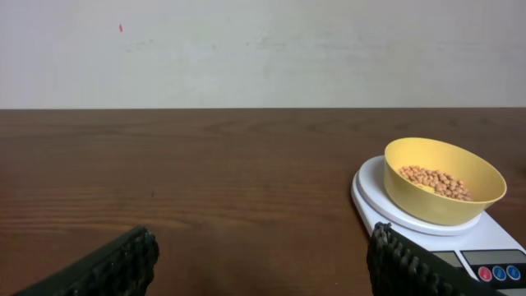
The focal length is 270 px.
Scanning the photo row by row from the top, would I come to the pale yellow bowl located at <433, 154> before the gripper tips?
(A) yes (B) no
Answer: A
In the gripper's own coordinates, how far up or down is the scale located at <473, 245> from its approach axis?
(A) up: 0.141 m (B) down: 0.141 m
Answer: B
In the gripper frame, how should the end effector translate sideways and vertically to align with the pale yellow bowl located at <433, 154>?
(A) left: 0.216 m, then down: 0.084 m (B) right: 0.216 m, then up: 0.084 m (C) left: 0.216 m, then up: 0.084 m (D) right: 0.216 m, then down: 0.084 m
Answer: D
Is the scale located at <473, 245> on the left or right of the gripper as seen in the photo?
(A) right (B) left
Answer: A
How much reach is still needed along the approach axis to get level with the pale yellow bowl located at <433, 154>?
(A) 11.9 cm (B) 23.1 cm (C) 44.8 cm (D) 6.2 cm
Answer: B
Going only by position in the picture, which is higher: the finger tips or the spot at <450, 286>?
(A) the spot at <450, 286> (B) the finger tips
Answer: B
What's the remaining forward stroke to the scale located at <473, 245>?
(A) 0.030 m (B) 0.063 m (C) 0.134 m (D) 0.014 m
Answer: C
